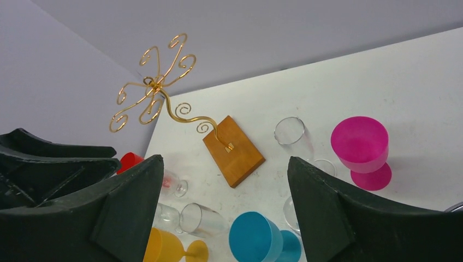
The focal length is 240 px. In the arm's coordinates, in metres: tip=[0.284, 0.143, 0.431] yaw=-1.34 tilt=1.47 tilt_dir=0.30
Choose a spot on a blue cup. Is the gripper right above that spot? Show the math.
Blue cup: at (261, 244)
Spot straight below the gripper: (348, 242)
Error right in the picture ≈ -0.109 m
Error up in the picture ≈ -0.011 m
Picture right, in the arm's axes = (cos(yaw), sin(yaw)) = (cos(-1.34), sin(-1.34)) = (0.229, -0.973)
Picture up, in the arm's axes = (-sin(yaw), cos(yaw)) = (0.973, 0.229)
Move = error right × picture right + error up × picture up = -0.109 × (0.229, -0.973) + (-0.011) × (0.973, 0.229) = (-0.036, 0.104) m
New position = tip + move = (0.284, 0.143) + (-0.036, 0.104) = (0.248, 0.247) m
Distance to move = √((-0.036)² + 0.104²) = 0.110 m
Lined up (within 0.02 m)? 0.110 ≥ 0.02, so no
